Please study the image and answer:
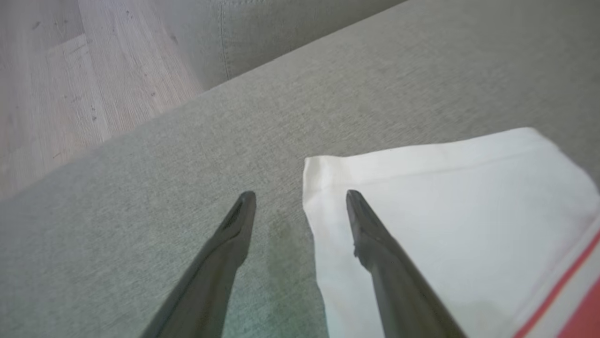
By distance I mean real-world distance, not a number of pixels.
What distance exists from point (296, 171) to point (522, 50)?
0.631 ft

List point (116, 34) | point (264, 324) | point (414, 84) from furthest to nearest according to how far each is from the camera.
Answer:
point (116, 34)
point (414, 84)
point (264, 324)

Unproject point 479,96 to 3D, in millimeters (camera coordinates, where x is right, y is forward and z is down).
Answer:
(117, 146, -54)

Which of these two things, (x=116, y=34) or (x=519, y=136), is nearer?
(x=519, y=136)

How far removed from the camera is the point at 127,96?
0.592 m

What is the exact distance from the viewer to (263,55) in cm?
27.9

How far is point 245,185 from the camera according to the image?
132 millimetres

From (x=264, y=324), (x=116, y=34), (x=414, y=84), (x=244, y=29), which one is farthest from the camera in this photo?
(x=116, y=34)

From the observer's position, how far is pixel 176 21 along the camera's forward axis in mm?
305

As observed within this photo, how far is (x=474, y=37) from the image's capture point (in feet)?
0.550

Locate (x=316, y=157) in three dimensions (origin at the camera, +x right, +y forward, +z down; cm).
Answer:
(1.0, 13.5, -1.3)

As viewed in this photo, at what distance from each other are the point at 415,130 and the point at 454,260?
75 mm

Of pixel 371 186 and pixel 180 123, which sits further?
pixel 180 123

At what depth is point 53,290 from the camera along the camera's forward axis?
11.7cm

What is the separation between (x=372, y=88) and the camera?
153mm

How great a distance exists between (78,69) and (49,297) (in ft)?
2.643

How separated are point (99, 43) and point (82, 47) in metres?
0.053

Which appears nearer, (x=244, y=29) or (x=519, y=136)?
(x=519, y=136)

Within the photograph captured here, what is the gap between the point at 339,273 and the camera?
111 millimetres

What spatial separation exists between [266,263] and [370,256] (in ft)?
0.196

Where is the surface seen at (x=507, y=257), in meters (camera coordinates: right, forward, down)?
(0.100, 0.106, 0.038)

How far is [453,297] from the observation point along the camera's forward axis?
103 millimetres

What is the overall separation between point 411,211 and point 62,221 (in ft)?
0.669
